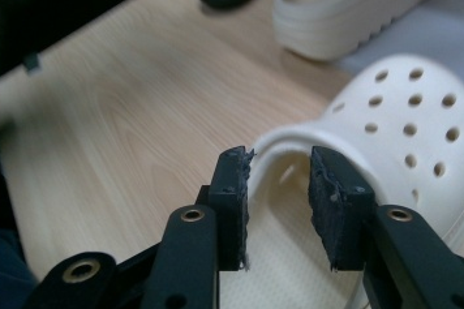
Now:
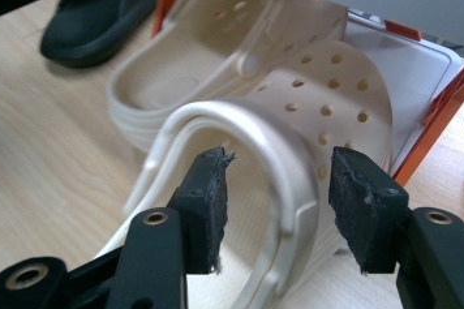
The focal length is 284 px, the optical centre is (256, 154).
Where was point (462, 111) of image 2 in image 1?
out of view
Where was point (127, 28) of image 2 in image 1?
out of view
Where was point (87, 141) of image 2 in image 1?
[242, 58]
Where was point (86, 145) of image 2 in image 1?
[242, 60]
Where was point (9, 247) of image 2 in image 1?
[199, 125]
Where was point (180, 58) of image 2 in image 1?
out of view
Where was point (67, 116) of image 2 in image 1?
[223, 43]
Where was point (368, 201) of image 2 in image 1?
on the gripper
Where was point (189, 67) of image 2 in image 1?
out of view
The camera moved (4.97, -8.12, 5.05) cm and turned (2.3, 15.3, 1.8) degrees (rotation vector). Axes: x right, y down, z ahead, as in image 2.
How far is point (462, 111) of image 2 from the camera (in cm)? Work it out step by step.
Same point in image 1: out of view, so can't triangulate
Depth: about 26.5 cm
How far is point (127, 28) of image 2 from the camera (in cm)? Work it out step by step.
Same point in image 1: out of view, so can't triangulate
Depth: about 31.8 cm
